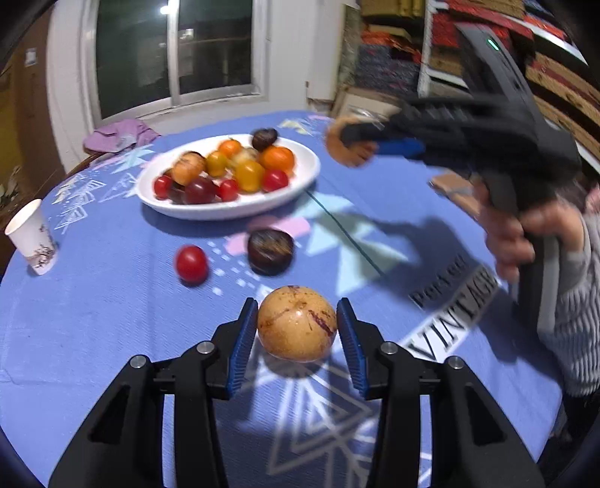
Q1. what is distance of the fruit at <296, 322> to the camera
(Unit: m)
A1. 0.108

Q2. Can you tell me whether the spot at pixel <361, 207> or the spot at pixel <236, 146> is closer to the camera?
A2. spot at pixel <361, 207>

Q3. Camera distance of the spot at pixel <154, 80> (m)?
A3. 0.919

